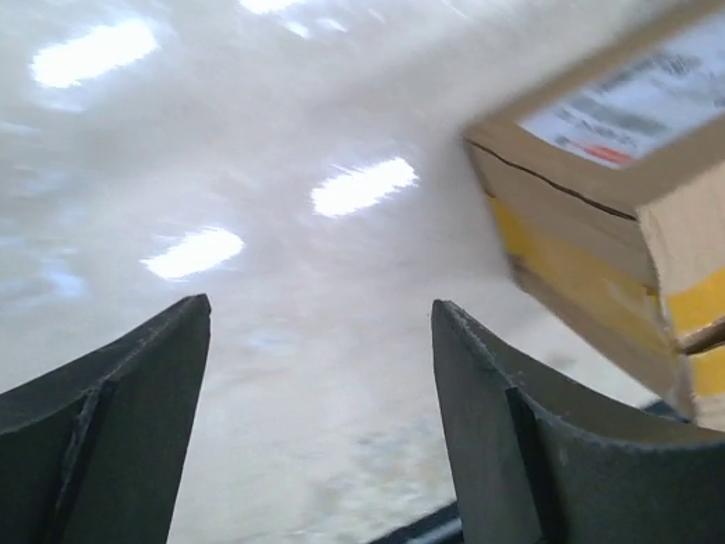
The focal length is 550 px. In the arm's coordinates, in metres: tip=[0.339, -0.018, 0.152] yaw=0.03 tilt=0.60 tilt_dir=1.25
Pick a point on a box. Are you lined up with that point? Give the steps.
Box: pixel (633, 176)
Spot straight below the gripper: (268, 191)
Error right in the image ≈ 0.117 m
Error up in the image ≈ 0.027 m
Image right, in the arm's axes = (cos(yaw), sin(yaw)) = (cos(0.03), sin(0.03)) = (1.000, 0.030)
Image up, in the arm's axes = (-sin(yaw), cos(yaw)) = (-0.030, 1.000)
Move = error right × image right + error up × image up = 0.117 × (1.000, 0.030) + 0.027 × (-0.030, 1.000) = (0.116, 0.031) m
New position = tip + move = (0.339, -0.018) + (0.116, 0.031) = (0.455, 0.013) m
Length of the move = √(0.116² + 0.031²) = 0.120 m
Lined up (within 0.02 m)? 0.120 ≥ 0.02, so no
